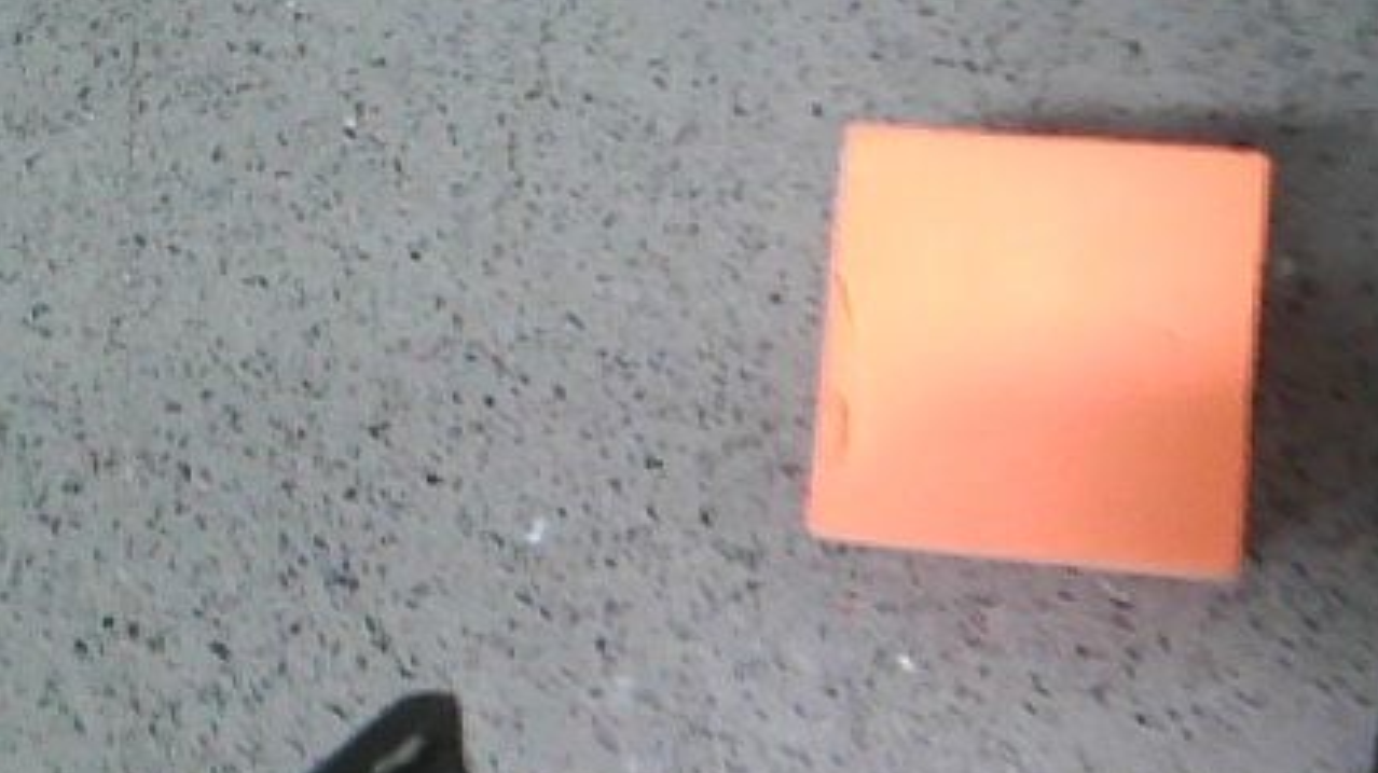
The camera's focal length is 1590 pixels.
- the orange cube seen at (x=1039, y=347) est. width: 6.1 cm
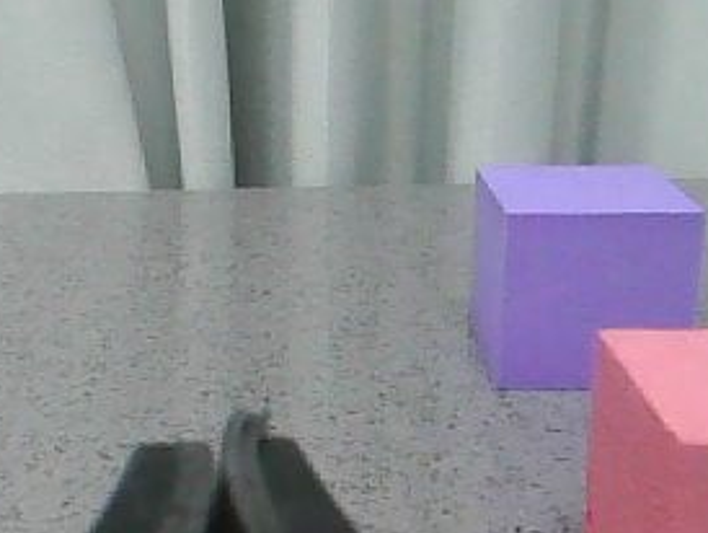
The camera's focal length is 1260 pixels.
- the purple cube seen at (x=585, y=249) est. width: 7.0 cm
